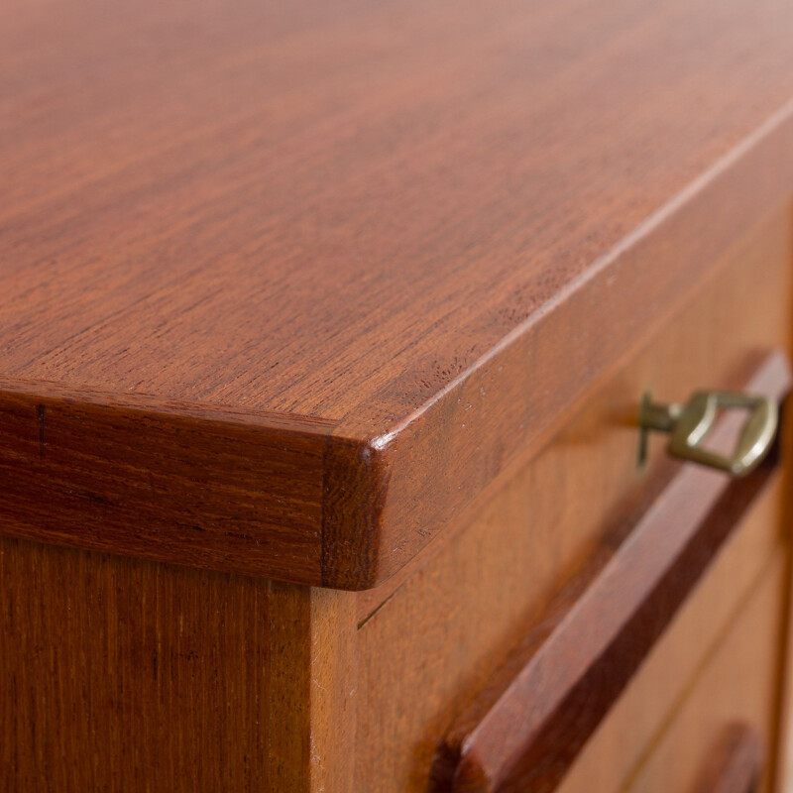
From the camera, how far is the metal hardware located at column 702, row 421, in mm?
The metal hardware located at column 702, row 421 sits about 451 mm away.
